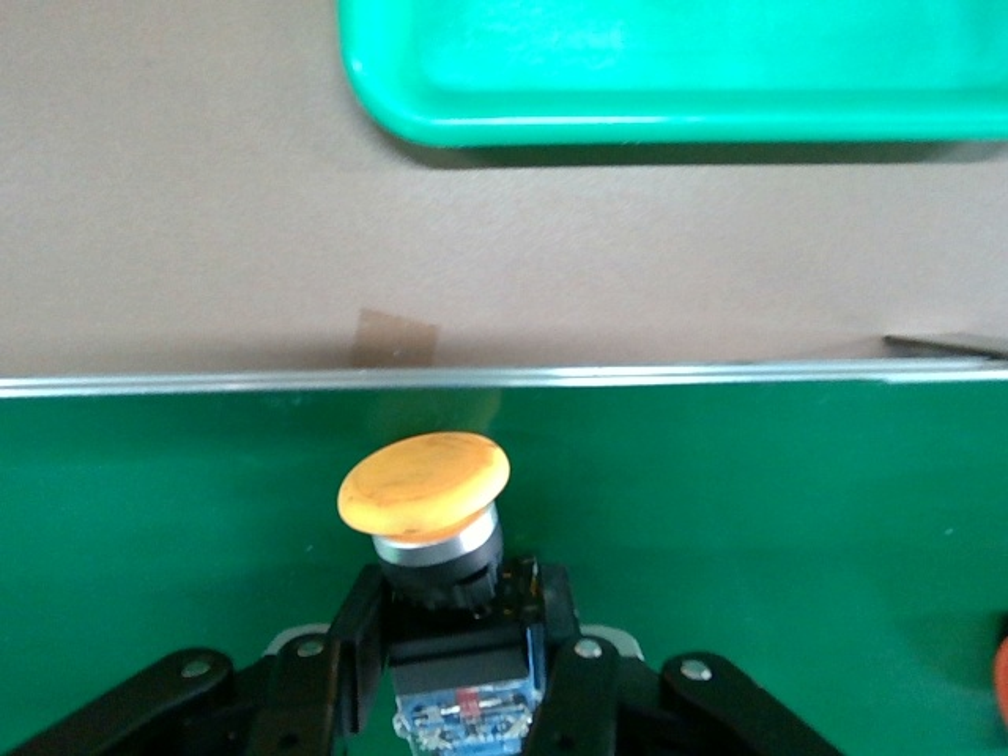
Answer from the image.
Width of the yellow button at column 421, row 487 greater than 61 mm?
No.

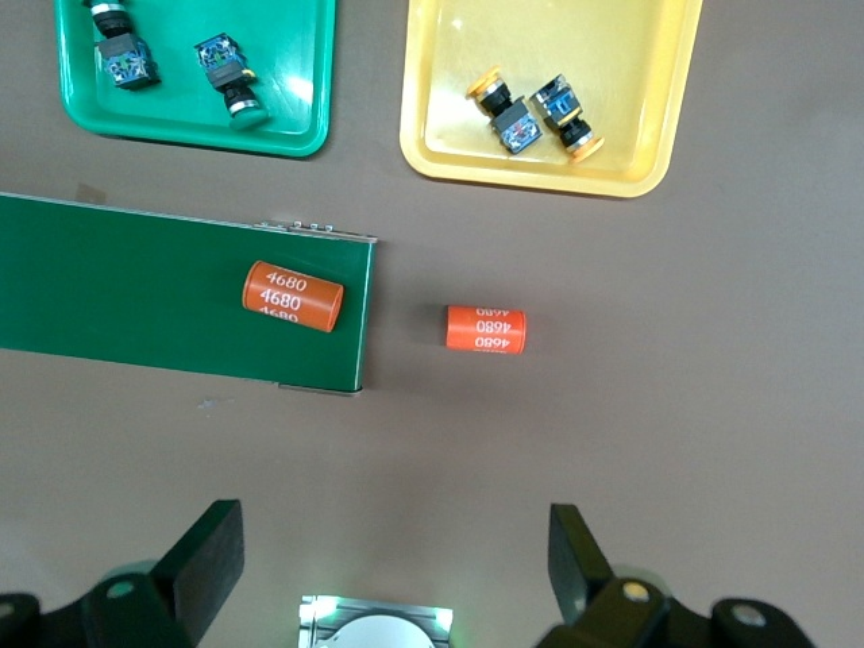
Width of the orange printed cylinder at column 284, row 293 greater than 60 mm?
No.

